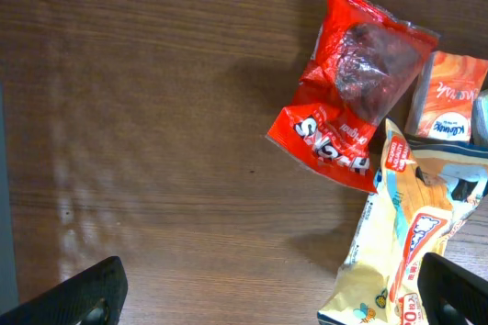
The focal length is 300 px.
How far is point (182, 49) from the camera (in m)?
0.273
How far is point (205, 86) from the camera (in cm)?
28.0
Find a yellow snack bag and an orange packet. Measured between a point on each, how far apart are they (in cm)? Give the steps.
Yellow snack bag: pixel (436, 178), depth ≈ 24.0 cm
Orange packet: pixel (452, 76), depth ≈ 25.2 cm
Offset across the image ≈ 8.9 cm
Depth offset = 25.2 - 24.0 = 1.2 cm
Straight-line distance = √(offset across the image² + depth offset²) = √(8.9² + 1.2²) = 9.0 cm
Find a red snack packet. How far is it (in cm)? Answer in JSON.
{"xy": [372, 50], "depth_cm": 24.1}
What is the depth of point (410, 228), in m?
0.243
